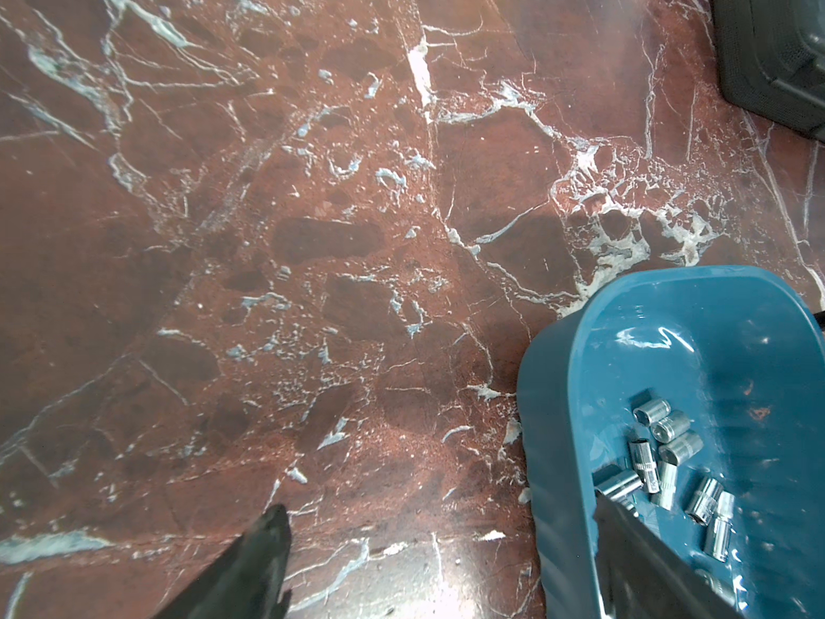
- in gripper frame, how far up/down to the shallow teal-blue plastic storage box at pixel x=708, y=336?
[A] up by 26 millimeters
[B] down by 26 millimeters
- B
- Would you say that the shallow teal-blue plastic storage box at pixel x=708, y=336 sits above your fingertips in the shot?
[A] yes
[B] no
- A
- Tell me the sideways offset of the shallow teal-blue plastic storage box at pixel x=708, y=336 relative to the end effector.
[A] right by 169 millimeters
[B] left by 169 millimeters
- A
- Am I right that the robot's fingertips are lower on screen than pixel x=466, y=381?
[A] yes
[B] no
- A
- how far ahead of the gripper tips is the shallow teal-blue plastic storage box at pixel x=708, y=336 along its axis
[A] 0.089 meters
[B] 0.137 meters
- B
